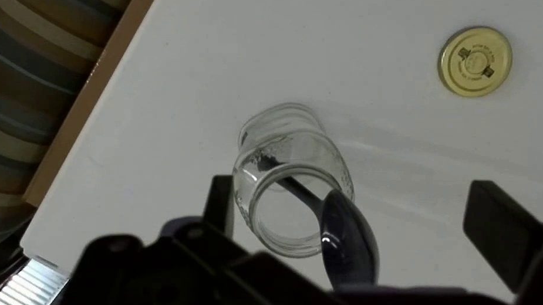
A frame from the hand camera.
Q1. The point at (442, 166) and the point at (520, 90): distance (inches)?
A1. 4.1

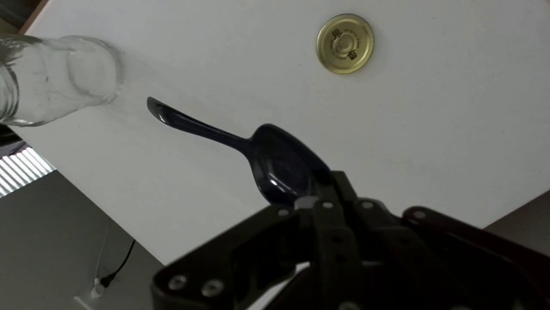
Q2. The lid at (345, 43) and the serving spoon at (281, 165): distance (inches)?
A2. 9.9

